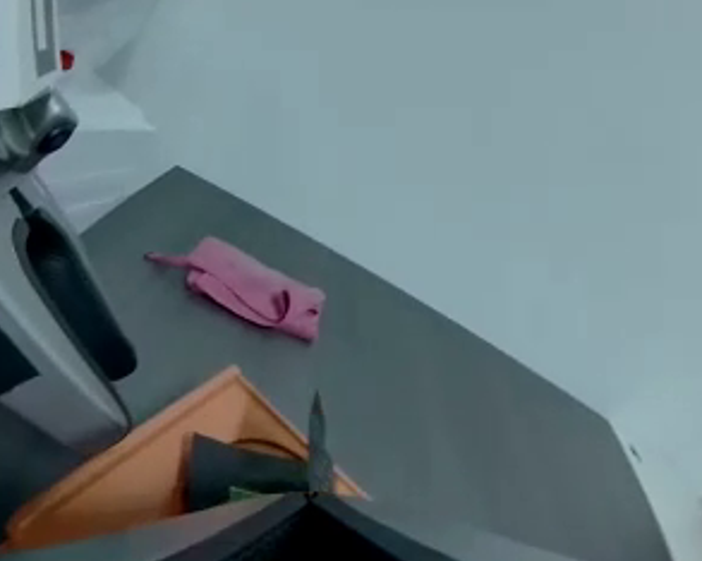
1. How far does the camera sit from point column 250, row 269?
about 0.370 m
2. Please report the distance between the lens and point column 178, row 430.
about 0.150 m
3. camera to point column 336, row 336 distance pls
about 0.413 m
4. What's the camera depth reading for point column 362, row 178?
about 0.538 m
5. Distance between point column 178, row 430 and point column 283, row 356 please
about 0.188 m
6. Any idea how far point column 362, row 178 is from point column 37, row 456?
about 0.504 m
